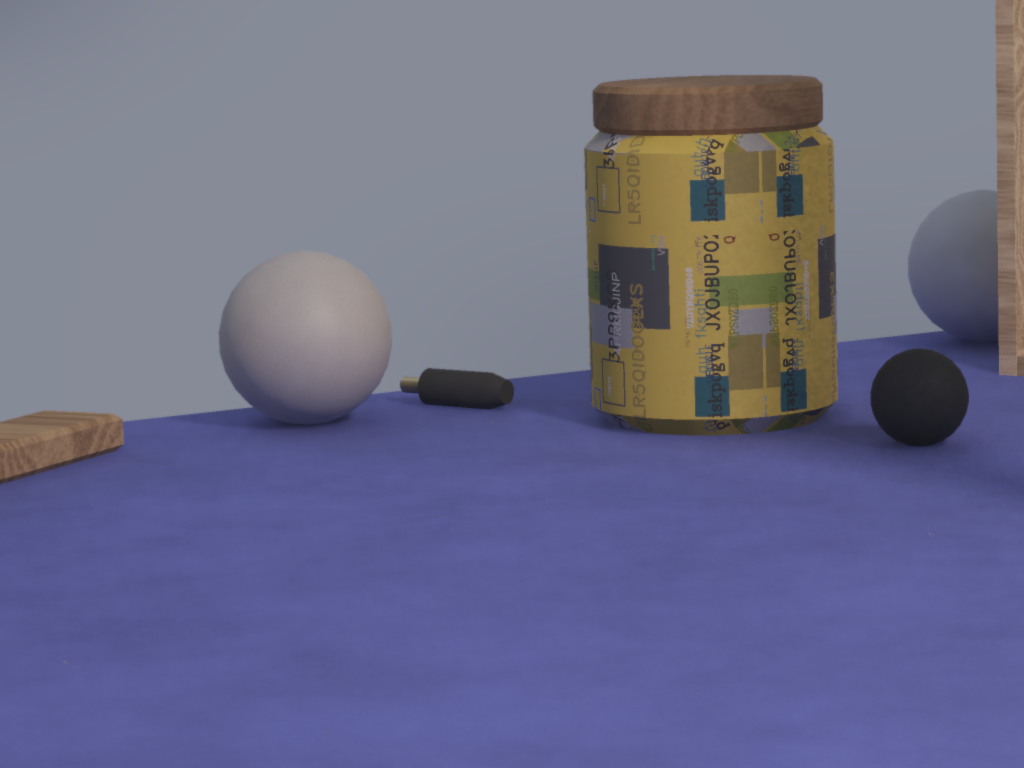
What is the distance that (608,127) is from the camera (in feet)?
3.256

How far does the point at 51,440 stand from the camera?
3.156 ft

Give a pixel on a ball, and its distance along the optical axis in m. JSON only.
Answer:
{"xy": [959, 266], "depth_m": 1.153}

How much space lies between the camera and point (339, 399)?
3.344 feet

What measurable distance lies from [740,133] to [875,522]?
0.586 feet

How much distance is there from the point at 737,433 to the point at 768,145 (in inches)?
3.57

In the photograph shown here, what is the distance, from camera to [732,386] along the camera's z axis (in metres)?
0.982

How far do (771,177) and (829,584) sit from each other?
0.782 ft

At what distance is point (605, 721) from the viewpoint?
64.2 centimetres

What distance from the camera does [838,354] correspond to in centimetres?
116.1

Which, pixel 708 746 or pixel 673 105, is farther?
pixel 673 105

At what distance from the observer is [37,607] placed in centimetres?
76.8

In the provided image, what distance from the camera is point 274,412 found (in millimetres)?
1024

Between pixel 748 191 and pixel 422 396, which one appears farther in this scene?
pixel 422 396

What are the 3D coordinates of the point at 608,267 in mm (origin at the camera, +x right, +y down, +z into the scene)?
(30, -37, 995)

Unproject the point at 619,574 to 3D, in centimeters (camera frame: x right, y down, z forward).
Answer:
(2.7, 4.7, 78.5)

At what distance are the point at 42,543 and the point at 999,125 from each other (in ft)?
1.309
